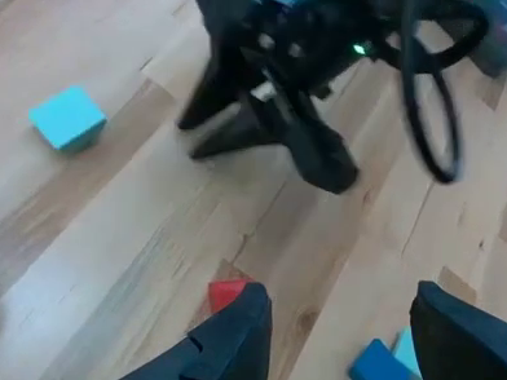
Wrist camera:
- If some code reports x(the blue cube at (379,375)) < x(the light-blue block at (69,119)) for this photo, which way across the image, left or right, does its x-axis run?
- left
- Sweeping the light-blue block at (69,119) farther from the blue cube at (379,375): fingers go on which side of the light-blue block at (69,119), left or right, in the camera view?
- right
